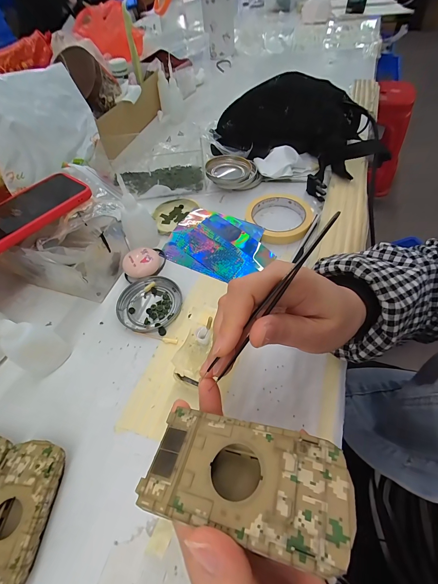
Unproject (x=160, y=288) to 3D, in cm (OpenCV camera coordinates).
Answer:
(-7.6, -0.4, 35.2)

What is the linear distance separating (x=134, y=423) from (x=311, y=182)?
0.41 meters

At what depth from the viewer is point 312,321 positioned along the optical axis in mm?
175

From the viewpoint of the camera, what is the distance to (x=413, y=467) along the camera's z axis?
0.25 meters

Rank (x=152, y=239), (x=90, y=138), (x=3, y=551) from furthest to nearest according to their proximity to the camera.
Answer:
(x=90, y=138), (x=152, y=239), (x=3, y=551)

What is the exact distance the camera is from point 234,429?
14.8 cm

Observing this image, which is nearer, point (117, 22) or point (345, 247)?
point (345, 247)

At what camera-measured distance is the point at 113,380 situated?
28.7 centimetres

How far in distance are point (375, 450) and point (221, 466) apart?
249 millimetres

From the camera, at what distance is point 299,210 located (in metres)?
0.42

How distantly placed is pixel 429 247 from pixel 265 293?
266 mm

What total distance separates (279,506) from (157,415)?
0.559 feet

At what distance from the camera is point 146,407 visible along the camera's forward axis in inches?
10.50

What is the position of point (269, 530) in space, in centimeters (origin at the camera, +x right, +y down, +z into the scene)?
(2.1, 10.0, 11.2)

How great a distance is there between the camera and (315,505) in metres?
0.12

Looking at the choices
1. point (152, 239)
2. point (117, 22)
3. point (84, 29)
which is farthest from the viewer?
point (84, 29)

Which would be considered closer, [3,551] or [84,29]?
[3,551]

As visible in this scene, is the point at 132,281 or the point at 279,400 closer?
the point at 279,400

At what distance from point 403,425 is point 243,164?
0.44 m

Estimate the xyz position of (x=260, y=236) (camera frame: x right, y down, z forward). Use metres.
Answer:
(0.059, -0.079, 0.379)

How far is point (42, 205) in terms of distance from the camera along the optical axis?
0.42 meters

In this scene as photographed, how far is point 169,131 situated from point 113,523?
0.70m

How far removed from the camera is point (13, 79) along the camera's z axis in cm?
35.2
